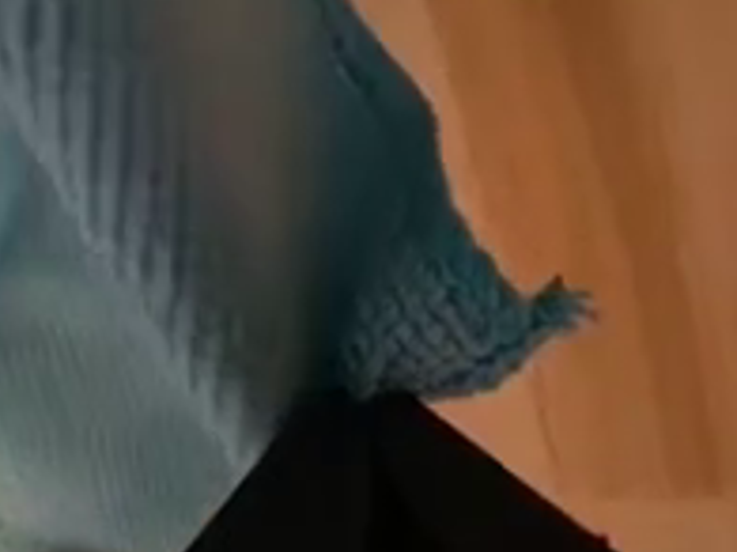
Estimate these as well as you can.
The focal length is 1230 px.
Operator: Which one is closer to the lens, the surface at (629, 504) or the surface at (58, 349), in this image?
Robot: The surface at (58, 349)
Operator: Give the 3D distance separating the surface at (651, 168) and the surface at (35, 315). A rough figure will do.
Robot: Approximately 90 millimeters
Operator: Depth to the surface at (651, 168), please. A rough figure will do.
Robot: Approximately 168 millimeters
Operator: What is the depth value of the surface at (497, 187)? A rough figure will do.
Robot: Approximately 174 millimeters
Operator: Depth estimate for the surface at (602, 213), please. A rough figure will do.
Robot: Approximately 175 millimeters
